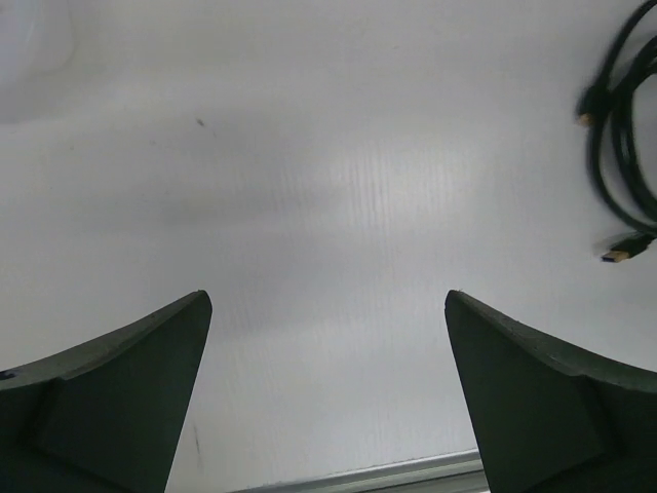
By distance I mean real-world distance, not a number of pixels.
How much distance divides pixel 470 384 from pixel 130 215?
0.762 feet

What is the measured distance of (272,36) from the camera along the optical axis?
25.2 cm

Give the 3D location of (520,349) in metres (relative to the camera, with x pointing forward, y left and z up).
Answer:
(0.091, -0.043, -0.022)

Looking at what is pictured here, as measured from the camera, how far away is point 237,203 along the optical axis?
0.877 feet

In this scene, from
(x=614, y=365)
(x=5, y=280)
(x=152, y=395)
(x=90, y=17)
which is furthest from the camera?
(x=5, y=280)

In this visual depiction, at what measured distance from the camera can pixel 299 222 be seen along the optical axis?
0.27m

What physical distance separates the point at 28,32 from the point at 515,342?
307mm

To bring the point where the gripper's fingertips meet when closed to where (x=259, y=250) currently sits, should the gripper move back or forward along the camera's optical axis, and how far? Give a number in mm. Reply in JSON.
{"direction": "forward", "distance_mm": 125}

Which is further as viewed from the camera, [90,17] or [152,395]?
[90,17]

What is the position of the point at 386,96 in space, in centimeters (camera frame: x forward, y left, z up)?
(26.4, -3.6, 10.3)

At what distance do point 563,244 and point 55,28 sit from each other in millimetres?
364

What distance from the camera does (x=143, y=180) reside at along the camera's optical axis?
0.26 m

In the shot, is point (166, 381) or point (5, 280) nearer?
point (166, 381)

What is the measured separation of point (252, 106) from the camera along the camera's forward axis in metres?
0.26

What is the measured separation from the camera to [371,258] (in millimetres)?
282

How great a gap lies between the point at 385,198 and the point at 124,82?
0.596ft

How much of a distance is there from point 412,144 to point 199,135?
0.14 m

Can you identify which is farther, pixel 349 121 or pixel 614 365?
pixel 349 121

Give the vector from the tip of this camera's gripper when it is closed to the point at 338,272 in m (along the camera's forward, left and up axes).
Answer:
(0.132, -0.007, 0.003)

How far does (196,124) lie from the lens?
0.26 m

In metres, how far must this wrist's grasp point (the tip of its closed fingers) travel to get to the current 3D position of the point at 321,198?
0.13

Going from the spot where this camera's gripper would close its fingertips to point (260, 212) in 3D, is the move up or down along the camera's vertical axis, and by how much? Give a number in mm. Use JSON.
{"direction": "up", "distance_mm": 44}

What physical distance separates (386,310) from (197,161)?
0.539ft

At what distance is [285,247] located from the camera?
0.903 feet

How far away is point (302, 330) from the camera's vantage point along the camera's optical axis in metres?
0.29

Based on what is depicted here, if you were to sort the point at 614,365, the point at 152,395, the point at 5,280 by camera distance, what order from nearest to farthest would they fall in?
the point at 614,365, the point at 152,395, the point at 5,280

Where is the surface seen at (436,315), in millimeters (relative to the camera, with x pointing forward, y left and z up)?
(294, -77, -46)
